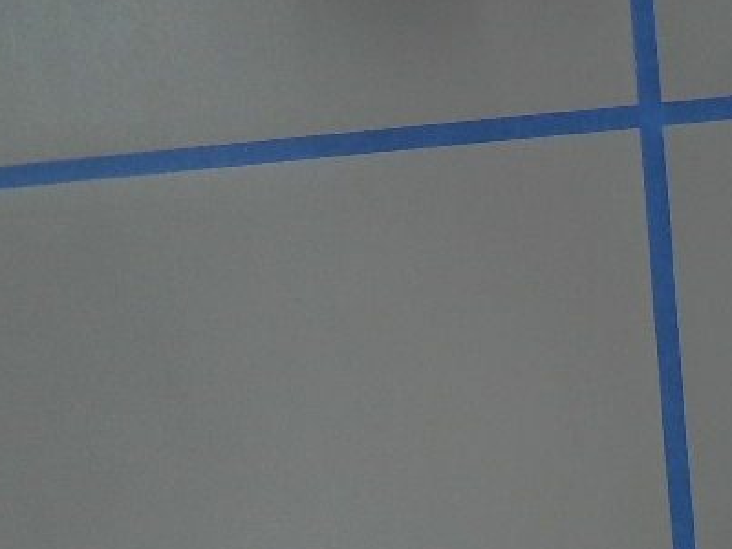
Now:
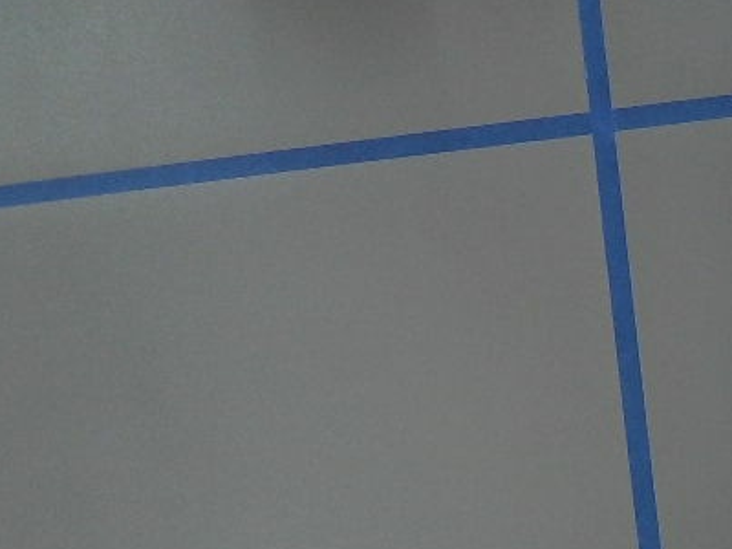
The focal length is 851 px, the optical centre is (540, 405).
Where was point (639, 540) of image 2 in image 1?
[674, 548]
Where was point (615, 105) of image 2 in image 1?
[665, 98]
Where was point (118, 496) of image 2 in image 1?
[141, 486]
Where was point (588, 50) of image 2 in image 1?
[638, 40]
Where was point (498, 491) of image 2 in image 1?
[531, 492]
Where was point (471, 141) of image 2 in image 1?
[514, 132]
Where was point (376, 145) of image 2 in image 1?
[416, 133]
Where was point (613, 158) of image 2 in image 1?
[661, 153]
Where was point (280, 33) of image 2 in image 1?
[321, 15]
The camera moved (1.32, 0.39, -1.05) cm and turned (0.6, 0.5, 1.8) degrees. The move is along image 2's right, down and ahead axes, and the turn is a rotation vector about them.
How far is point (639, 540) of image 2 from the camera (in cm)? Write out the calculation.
Same point in image 1: (674, 548)
Lens distortion: small
Without the rotation = (674, 548) rotated by (-0.6, -0.5, -1.8) degrees = (671, 553)
Parallax in x = 671 - 639 = 32 px
Pixels from centre = 671 - 540 = 131 px
Depth = (focal length · move right - pixels from centre · move ahead) / parallax = (851 · 1.32 - 131 · (-1.05)) / 32 = (1123.32 - (-137.55)) / 32 = 1260.87 / 32 = 39.4 cm
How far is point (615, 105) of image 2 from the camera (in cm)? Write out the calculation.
Same point in image 1: (665, 98)
Lens distortion: small
Without the rotation = (665, 98) rotated by (-0.6, -0.5, -1.8) degrees = (647, 105)
Parallax in x = 647 - 615 = 32 px
Pixels from centre = 647 - 540 = 107 px
Depth = (focal length · move right - pixels from centre · move ahead) / parallax = (851 · 1.32 - 107 · (-1.05)) / 32 = (1123.32 - (-112.35)) / 32 = 1235.67 / 32 = 38.6 cm
